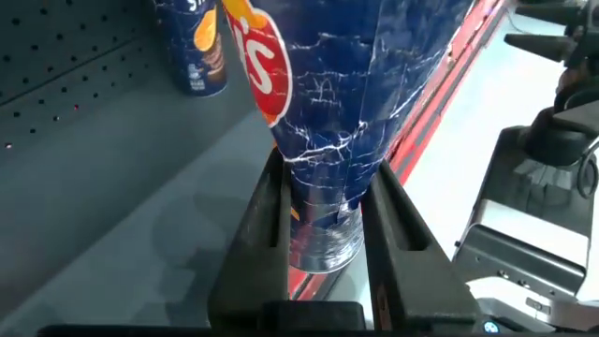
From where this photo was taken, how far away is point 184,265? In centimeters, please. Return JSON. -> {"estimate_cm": 26.4}
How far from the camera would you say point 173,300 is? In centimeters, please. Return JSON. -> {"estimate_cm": 24.7}
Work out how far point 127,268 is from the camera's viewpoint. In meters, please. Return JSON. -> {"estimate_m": 0.257}
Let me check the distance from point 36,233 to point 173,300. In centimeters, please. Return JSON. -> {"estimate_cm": 14.0}
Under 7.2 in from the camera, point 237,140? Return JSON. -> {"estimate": false}
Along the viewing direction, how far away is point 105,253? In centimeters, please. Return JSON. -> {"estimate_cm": 26.2}
